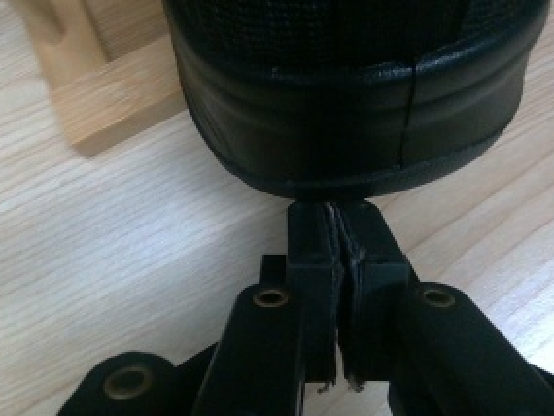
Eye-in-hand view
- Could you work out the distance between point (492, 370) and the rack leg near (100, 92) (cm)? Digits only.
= 12.4
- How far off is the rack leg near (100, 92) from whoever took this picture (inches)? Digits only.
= 5.1
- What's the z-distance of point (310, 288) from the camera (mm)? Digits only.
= 76
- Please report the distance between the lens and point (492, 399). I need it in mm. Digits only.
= 50
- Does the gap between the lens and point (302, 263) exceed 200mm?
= No
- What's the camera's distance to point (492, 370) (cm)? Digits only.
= 5.4
